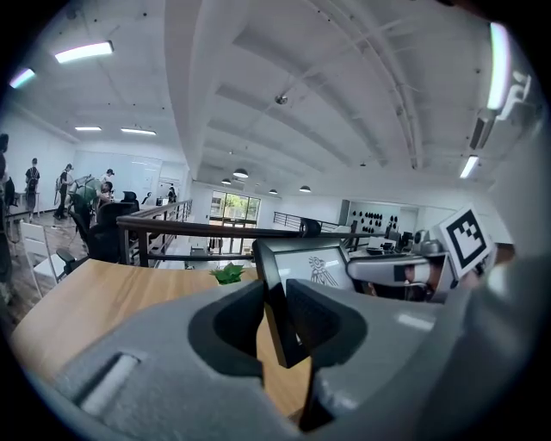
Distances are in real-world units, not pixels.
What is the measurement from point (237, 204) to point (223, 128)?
4.128 meters

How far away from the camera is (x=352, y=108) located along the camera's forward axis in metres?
2.050

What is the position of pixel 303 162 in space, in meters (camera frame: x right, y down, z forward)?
(1.260, -2.459, 5.409)

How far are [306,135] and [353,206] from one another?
480.6cm

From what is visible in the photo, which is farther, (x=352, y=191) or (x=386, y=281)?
(x=352, y=191)

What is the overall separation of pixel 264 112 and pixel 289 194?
457.5 cm

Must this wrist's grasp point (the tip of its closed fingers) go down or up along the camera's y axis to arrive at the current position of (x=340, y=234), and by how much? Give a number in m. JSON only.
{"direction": "down", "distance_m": 0.183}

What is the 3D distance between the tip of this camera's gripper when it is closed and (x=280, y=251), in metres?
0.027

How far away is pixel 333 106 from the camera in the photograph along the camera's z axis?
2.020 metres

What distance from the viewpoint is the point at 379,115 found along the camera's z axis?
1.955 metres

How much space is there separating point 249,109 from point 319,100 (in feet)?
5.675

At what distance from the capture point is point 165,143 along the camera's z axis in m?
3.343

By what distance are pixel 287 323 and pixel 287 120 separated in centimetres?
405.1

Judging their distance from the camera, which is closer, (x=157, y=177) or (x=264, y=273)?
(x=264, y=273)

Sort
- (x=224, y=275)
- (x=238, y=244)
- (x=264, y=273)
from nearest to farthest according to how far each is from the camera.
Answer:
1. (x=264, y=273)
2. (x=224, y=275)
3. (x=238, y=244)

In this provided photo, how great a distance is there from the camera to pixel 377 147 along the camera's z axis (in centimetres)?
318.7

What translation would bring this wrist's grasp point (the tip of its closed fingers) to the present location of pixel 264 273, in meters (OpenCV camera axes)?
(-0.017, -0.004, 0.001)

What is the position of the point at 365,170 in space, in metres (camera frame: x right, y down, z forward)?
(3.831, -2.028, 4.671)

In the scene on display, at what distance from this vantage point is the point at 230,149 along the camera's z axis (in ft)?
15.876

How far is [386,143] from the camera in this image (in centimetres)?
278.3

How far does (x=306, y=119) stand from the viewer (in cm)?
292.7

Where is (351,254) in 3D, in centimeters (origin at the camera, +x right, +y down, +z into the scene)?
(111.3, 53.2, 168.9)

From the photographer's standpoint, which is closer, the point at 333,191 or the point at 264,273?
the point at 264,273

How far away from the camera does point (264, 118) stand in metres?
3.032

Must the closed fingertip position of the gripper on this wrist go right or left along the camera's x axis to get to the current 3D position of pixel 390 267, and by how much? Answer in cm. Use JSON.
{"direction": "right", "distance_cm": 12.3}

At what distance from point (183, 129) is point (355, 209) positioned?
754.6 cm

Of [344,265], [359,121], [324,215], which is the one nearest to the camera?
[344,265]
